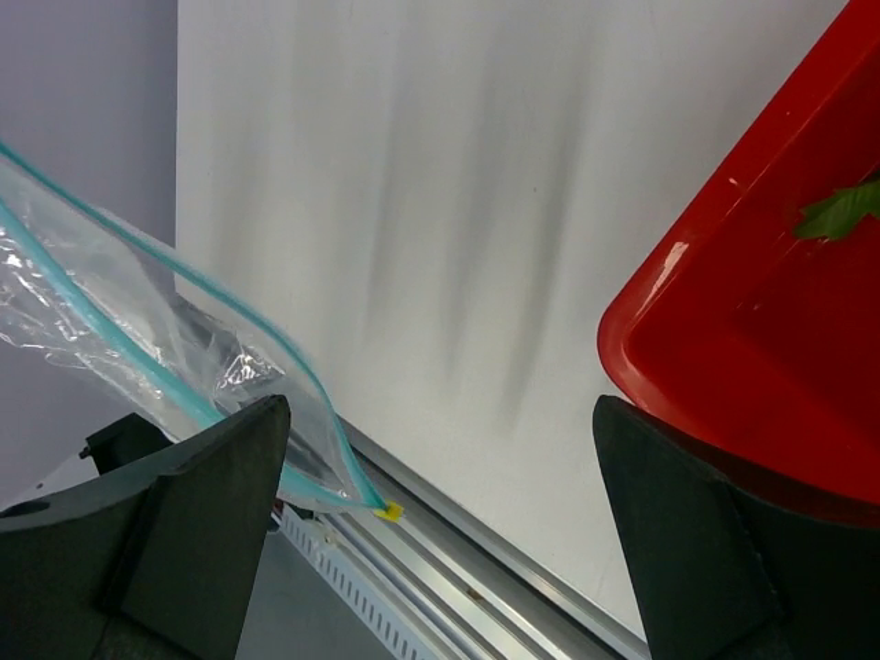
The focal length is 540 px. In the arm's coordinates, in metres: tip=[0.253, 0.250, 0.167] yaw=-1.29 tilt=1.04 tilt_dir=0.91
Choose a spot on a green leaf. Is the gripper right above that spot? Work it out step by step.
Green leaf: pixel (839, 211)
Where the gripper would land: (671, 351)
Error right in the picture: about 0.068 m
Error up in the picture: about 0.058 m
Picture right, in the arm's axes = (cos(yaw), sin(yaw)) = (cos(-1.29), sin(-1.29)) = (0.277, -0.961)
Picture up, in the arm's axes = (-sin(yaw), cos(yaw)) = (0.961, 0.277)
Move = error right * picture right + error up * picture up = 0.068 * (0.277, -0.961) + 0.058 * (0.961, 0.277) = (0.075, -0.049) m
Target = tip + move = (0.253, 0.250) + (0.075, -0.049) = (0.328, 0.201) m
Length of the move = sqrt(0.075^2 + (-0.049)^2) = 0.090 m
Lined up (within 0.02 m)? 0.090 >= 0.02, so no
